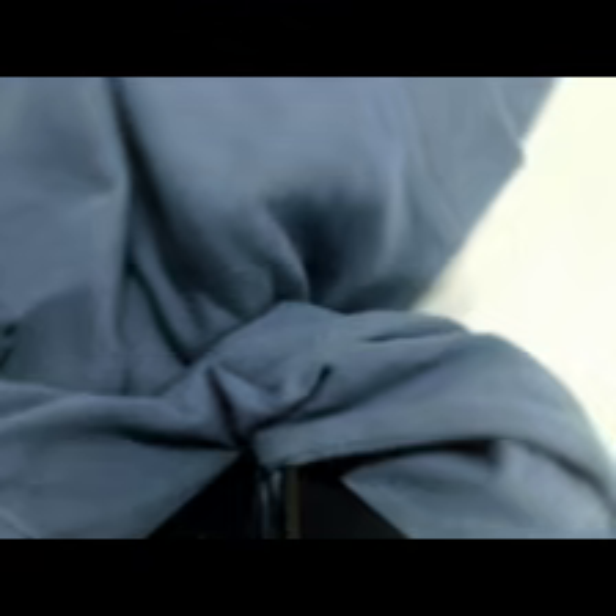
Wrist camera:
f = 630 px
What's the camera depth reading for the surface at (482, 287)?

I'd say 0.178 metres.

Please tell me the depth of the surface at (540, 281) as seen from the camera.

0.177 metres from the camera.

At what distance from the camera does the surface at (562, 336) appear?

Depth: 0.180 metres.

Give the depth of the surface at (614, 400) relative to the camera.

The depth is 0.184 metres.

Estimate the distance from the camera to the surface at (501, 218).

Its depth is about 0.175 metres.

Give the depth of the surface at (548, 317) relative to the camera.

The camera is 0.179 metres from the surface at (548, 317).

